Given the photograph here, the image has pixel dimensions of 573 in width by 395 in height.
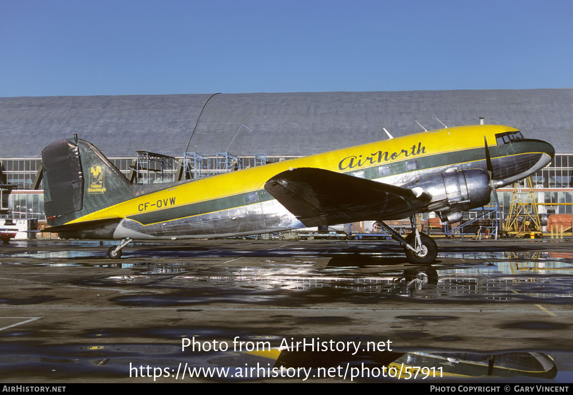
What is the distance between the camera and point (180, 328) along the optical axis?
29.4 ft

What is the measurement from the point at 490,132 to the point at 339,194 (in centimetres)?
713

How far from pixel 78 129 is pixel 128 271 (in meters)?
64.7

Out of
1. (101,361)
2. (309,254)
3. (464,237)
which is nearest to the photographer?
(101,361)

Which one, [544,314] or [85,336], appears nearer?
[85,336]

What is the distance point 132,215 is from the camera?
23.9 metres

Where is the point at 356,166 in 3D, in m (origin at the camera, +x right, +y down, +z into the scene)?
(2.98, -1.31, 21.80)

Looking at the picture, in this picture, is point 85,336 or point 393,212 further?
point 393,212

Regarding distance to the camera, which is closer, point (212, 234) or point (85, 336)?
point (85, 336)

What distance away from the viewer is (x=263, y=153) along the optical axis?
7150cm

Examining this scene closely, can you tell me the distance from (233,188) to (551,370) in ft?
57.4

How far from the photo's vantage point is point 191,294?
530 inches

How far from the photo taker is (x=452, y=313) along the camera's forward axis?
33.3 feet

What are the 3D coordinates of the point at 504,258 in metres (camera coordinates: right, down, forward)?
(10.42, 2.92, 24.45)

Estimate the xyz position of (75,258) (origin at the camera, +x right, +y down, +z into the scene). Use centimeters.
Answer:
(-1089, 316, 2644)

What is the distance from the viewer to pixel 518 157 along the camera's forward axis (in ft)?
70.0

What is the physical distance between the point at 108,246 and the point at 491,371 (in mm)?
38253

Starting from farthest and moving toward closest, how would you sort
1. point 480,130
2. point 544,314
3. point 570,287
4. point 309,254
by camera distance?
point 309,254
point 480,130
point 570,287
point 544,314

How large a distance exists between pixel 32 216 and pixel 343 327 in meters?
72.4

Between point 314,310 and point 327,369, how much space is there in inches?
168

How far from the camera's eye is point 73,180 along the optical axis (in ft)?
80.8

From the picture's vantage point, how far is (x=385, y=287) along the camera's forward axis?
14.2 m

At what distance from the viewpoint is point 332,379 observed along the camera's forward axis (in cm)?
607
